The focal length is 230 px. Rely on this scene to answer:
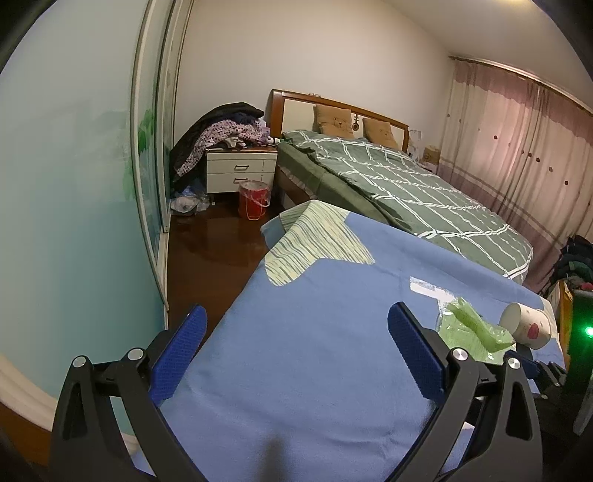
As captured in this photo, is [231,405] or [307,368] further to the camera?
[307,368]

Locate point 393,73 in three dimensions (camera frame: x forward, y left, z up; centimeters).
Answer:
(203.0, -122.1, 210.0)

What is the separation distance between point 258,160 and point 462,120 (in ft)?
9.794

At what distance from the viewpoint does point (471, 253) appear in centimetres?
79.8

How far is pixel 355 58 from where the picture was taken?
1811mm

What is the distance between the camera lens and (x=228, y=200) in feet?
6.406

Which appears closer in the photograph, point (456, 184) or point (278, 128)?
point (278, 128)

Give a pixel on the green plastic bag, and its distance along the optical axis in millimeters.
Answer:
(471, 330), 205 millimeters

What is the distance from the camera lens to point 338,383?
0.162 m

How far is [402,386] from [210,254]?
55.94 inches

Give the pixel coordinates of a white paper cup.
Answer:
(526,326)

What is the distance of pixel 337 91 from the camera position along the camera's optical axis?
201.2 centimetres

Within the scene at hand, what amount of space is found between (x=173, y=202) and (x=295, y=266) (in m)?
1.728

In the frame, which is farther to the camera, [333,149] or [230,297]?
[333,149]

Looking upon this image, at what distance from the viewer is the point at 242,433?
11.6 centimetres

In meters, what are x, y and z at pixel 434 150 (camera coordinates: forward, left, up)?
(2.805, -2.159, 1.435)

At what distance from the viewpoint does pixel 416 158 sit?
9.651 feet

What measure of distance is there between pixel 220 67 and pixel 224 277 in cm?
179.7

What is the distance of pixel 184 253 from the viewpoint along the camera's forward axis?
1386 millimetres
